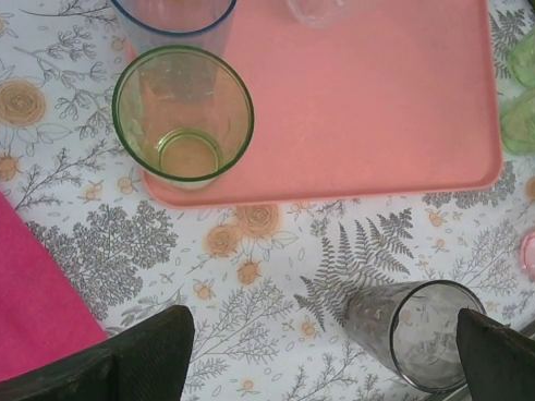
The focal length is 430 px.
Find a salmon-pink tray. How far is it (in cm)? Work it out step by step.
Position in the image: (375, 104)
Edges: (313, 28), (324, 199)
Span in the image = sqrt((324 - 313)^2 + (199 - 28)^2) = 171 px
Physical span: about 17.3 cm
Depth = focal length * physical span / span in the image = 430 * 17.3 / 171 = 43.5 cm
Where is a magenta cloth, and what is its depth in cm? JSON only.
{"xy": [32, 318], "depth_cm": 33.8}
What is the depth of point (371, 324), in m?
0.342
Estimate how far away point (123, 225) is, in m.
0.379
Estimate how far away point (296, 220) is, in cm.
42.4
